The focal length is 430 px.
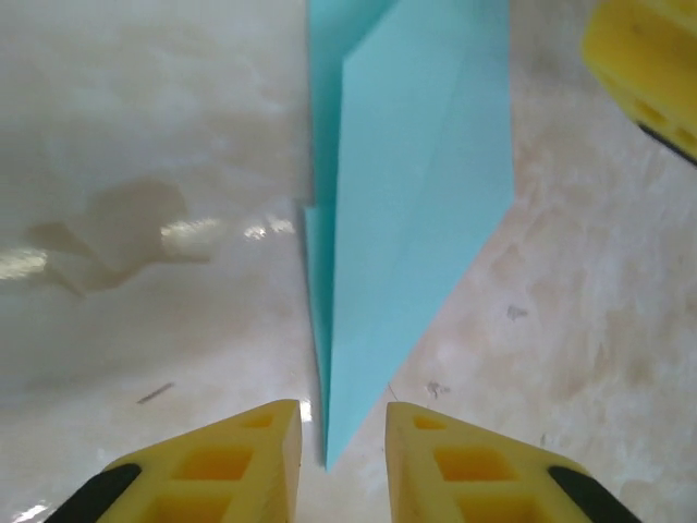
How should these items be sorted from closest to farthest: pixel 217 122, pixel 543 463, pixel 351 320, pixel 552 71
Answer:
pixel 543 463
pixel 217 122
pixel 351 320
pixel 552 71

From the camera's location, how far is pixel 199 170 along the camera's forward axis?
125 mm

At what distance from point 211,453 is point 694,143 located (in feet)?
0.446

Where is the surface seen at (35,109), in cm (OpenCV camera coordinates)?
(-7.6, -3.9, 10.5)

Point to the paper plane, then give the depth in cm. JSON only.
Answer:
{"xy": [419, 208], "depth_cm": 16.4}

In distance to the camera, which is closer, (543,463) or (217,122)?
(543,463)

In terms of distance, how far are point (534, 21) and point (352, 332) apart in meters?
0.158

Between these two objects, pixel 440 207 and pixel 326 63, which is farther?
pixel 440 207

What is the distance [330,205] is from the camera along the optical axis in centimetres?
14.6

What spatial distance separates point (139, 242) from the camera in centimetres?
11.9

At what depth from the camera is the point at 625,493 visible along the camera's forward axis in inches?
9.84

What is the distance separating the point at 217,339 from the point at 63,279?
4.4 cm

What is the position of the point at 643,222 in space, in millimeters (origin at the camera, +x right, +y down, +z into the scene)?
(171, -24, 240)

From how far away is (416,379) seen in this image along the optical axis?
0.169 m

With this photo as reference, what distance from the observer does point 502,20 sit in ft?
0.583

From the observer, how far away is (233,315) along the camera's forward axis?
13.3cm

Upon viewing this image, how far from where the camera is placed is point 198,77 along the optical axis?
0.403 ft

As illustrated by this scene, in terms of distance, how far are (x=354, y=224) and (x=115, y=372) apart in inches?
3.42
